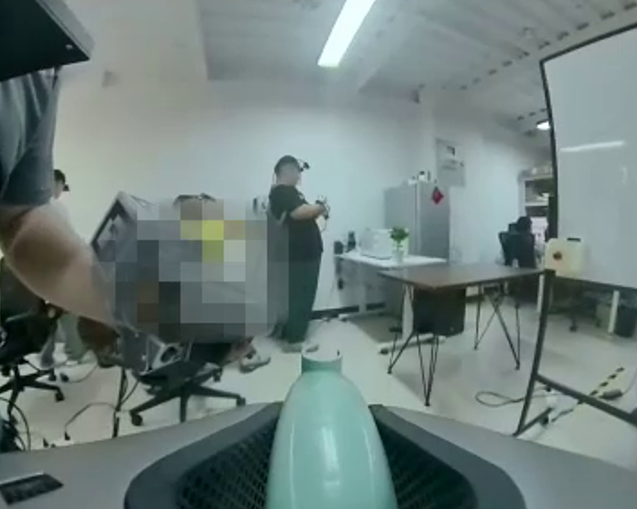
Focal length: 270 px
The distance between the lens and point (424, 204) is 3.72 m.
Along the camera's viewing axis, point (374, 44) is 3.23 m out.
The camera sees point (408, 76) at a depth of 4.07 m.
